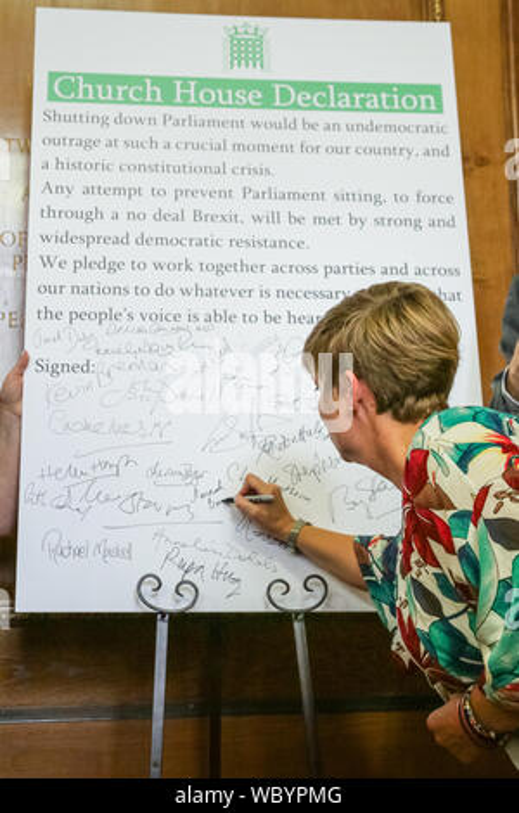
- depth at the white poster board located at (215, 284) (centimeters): 165.7
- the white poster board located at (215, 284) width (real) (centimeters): 64.1
